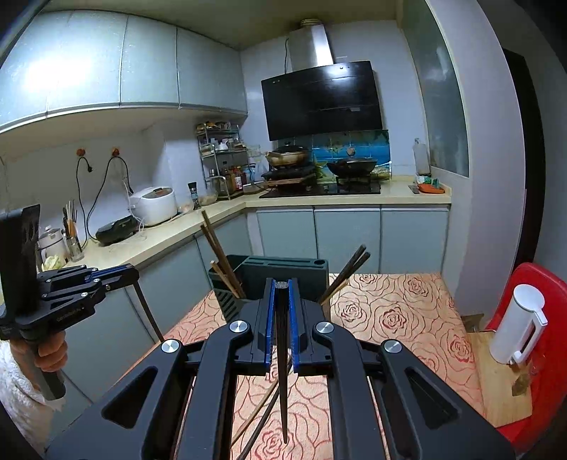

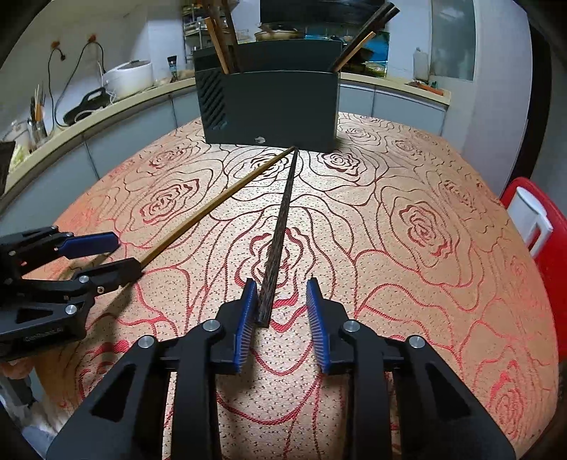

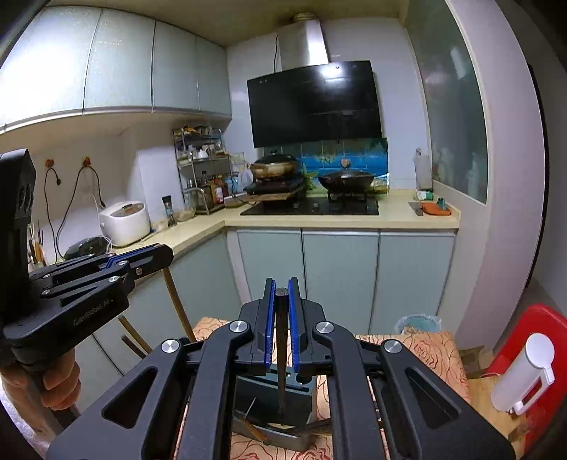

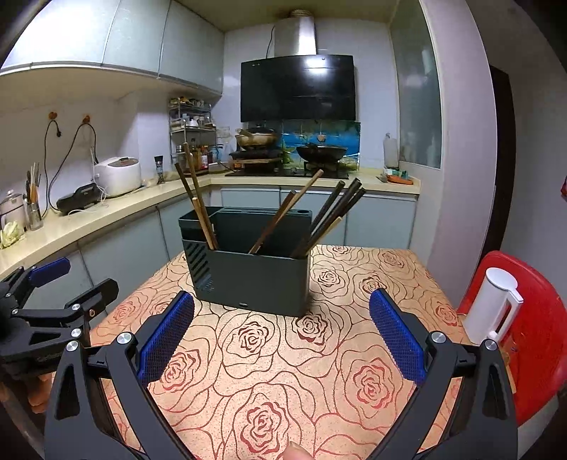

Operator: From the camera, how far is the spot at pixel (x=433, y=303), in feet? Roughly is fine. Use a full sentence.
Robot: The camera is separated from the spot at pixel (x=433, y=303) by 1 ft.
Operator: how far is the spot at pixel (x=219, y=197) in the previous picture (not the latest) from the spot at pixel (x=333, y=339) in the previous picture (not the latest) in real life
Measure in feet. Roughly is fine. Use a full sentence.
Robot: The vector from the spot at pixel (x=333, y=339) in the previous picture (not the latest) to the spot at pixel (x=219, y=197) in the previous picture (not the latest) has a length of 5 ft.
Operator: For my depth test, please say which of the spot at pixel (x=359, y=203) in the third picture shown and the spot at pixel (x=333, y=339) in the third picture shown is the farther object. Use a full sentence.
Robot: Seen from the camera, of the spot at pixel (x=359, y=203) in the third picture shown and the spot at pixel (x=333, y=339) in the third picture shown the further one is the spot at pixel (x=359, y=203) in the third picture shown.
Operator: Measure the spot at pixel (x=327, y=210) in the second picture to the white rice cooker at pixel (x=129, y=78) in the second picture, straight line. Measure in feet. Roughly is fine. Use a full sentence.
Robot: As the crow flies, the spot at pixel (x=327, y=210) in the second picture to the white rice cooker at pixel (x=129, y=78) in the second picture is 4 ft.
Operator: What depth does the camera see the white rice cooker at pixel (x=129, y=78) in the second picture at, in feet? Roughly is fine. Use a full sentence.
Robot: The white rice cooker at pixel (x=129, y=78) in the second picture appears at a camera distance of 2 ft.
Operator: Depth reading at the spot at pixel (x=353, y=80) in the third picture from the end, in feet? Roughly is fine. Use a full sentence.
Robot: Judging by eye, the spot at pixel (x=353, y=80) in the third picture from the end is 3 ft from the camera.
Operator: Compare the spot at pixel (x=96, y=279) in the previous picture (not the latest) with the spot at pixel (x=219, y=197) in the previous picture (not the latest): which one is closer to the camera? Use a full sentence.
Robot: The nearer to the camera, of the spot at pixel (x=96, y=279) in the previous picture (not the latest) and the spot at pixel (x=219, y=197) in the previous picture (not the latest), is the spot at pixel (x=96, y=279) in the previous picture (not the latest).
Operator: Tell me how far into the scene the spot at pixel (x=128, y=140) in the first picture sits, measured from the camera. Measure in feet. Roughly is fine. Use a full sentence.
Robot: The spot at pixel (x=128, y=140) in the first picture is at a depth of 4 ft.
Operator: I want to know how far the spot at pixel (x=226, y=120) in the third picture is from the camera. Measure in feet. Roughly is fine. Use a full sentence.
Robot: The estimated depth of the spot at pixel (x=226, y=120) in the third picture from the camera is 5 ft.
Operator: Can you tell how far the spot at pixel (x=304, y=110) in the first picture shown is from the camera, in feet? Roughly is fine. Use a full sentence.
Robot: The spot at pixel (x=304, y=110) in the first picture shown lies at roughly 5 ft from the camera.
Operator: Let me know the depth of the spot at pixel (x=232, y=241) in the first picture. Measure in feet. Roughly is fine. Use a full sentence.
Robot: Along the camera's viewing axis, the spot at pixel (x=232, y=241) in the first picture is 4 ft out.
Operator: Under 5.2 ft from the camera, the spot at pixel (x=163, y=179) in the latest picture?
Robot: yes
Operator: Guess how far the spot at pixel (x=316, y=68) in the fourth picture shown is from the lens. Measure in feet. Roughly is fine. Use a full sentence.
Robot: The estimated depth of the spot at pixel (x=316, y=68) in the fourth picture shown from the camera is 4 ft.
